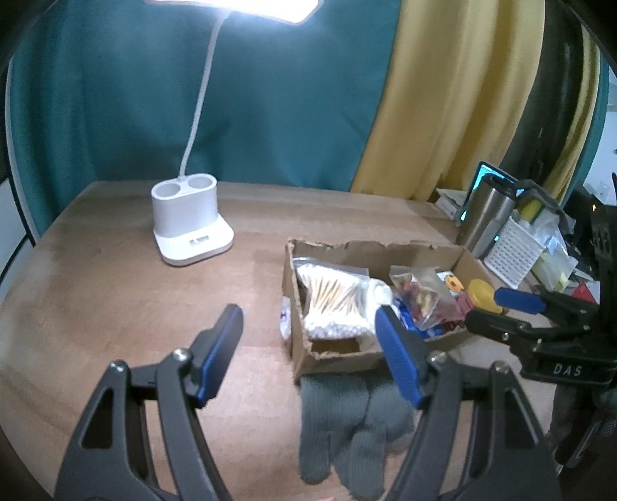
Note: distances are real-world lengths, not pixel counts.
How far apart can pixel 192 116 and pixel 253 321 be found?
0.35 metres

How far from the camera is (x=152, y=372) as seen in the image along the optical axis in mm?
64

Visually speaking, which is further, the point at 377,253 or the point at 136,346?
the point at 377,253

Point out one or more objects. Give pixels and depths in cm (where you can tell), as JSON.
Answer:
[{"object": "white perforated basket", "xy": [513, 256]}, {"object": "grey glove", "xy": [347, 416], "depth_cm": 13.9}, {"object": "yellow round lid", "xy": [482, 295], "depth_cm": 21.6}, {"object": "steel tumbler", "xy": [486, 220], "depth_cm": 34.7}, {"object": "open cardboard box", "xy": [386, 247], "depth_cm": 25.4}]

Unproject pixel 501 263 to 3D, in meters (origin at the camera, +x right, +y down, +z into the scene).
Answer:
(0.380, 0.027, 0.350)

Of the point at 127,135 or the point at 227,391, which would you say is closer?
the point at 227,391

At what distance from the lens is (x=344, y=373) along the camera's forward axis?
0.542 ft

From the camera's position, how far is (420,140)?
1.368 feet

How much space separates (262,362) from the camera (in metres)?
0.19

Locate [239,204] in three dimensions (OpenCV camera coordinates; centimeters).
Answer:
(-11.7, -7.7, 38.8)

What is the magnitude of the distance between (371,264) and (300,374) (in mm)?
149

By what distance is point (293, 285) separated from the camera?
7.25 inches

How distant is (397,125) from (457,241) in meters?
0.27

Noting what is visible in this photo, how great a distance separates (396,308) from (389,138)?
0.35m

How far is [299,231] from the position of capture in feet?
1.18

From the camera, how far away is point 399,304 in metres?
0.25

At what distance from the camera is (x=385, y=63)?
0.31 meters

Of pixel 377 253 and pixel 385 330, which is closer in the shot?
pixel 385 330
